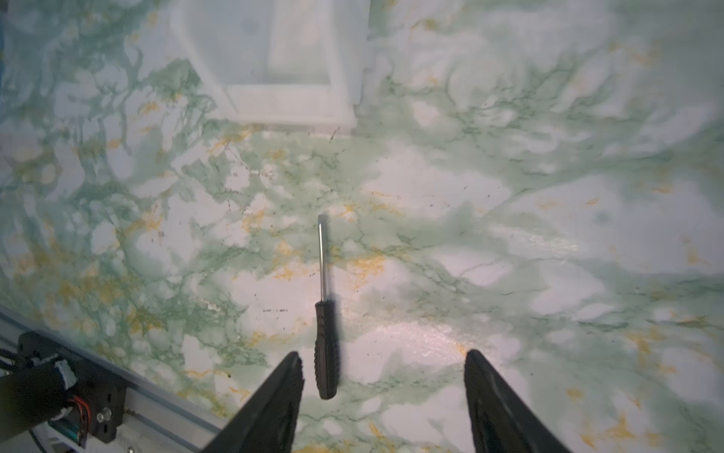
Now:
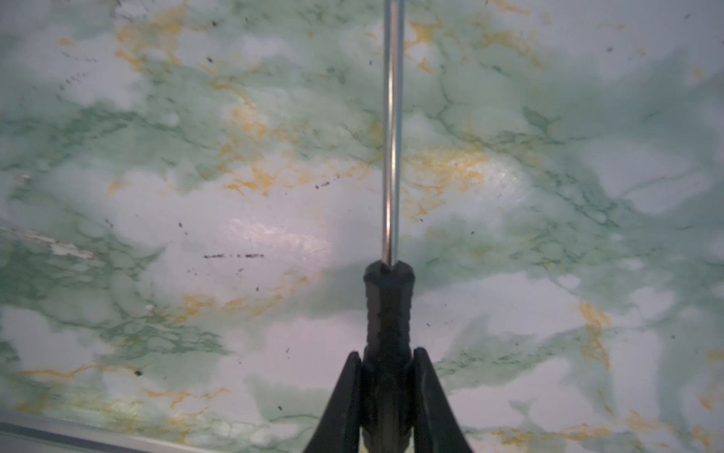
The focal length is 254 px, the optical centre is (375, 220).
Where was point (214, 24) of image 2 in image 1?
[274, 213]
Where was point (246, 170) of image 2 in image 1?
[281, 268]
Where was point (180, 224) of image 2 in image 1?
[255, 295]
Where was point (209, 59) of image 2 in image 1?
[271, 225]
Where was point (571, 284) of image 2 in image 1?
[446, 330]
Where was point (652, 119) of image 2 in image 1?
[463, 234]
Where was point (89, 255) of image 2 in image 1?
[220, 309]
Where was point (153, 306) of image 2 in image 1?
[240, 336]
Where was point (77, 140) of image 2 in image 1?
[224, 259]
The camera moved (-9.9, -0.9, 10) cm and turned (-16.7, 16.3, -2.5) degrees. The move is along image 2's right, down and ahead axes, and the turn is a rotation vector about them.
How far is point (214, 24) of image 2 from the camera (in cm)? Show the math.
In image 1: (274, 213)
Lens distortion: small, but non-square pixels can throw off triangulation
Depth ≈ 9.3 cm
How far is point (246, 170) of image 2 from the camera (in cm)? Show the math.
In image 1: (281, 268)
Lens distortion: small
With the camera's turn undone = (281, 268) rotated by (16.7, -16.3, 2.5) degrees = (187, 188)
Parallax in x = 187 - 246 = -59 px
Pixels from centre = 187 - 375 = -188 px
Depth = (focal length · move right - pixels from centre · move ahead) / parallax = (254 · (-9.9) - (-188) · 10) / (-59) = (-2514.6 - (-1880)) / (-59) = -634.6 / (-59) = 10.8 cm
